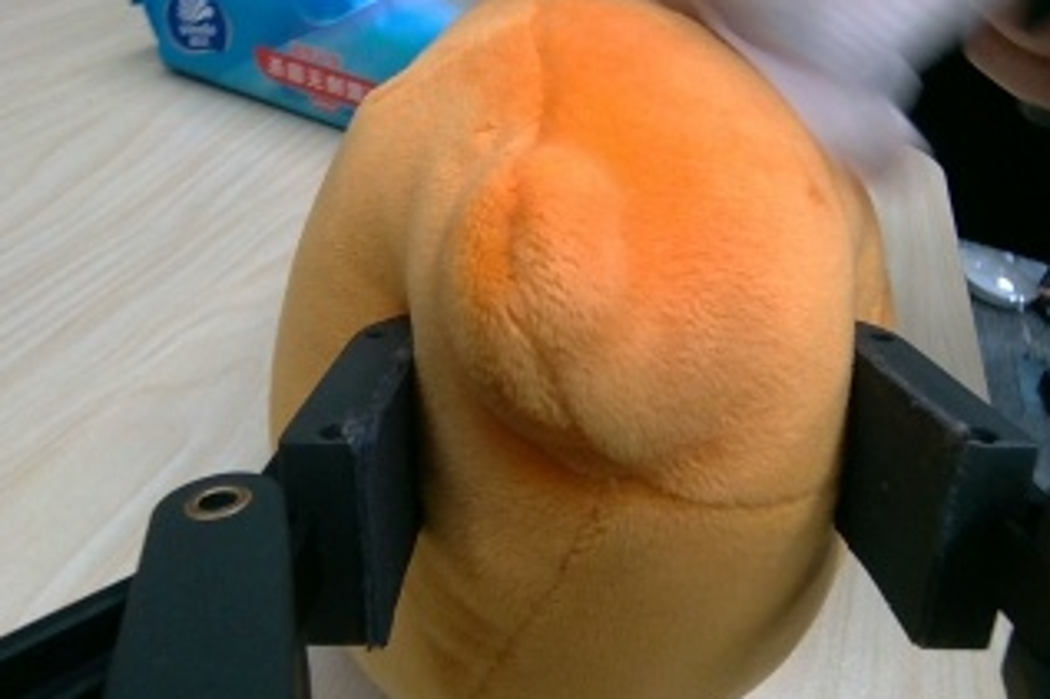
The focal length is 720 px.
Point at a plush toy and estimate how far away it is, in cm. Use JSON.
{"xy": [617, 303], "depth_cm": 7.4}
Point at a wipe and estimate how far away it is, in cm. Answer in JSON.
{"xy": [833, 21], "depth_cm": 11.0}
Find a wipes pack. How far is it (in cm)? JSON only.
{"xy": [269, 11], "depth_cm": 30.3}
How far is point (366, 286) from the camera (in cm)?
9.7
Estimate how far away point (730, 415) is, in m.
0.076
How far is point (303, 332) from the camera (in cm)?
10.9
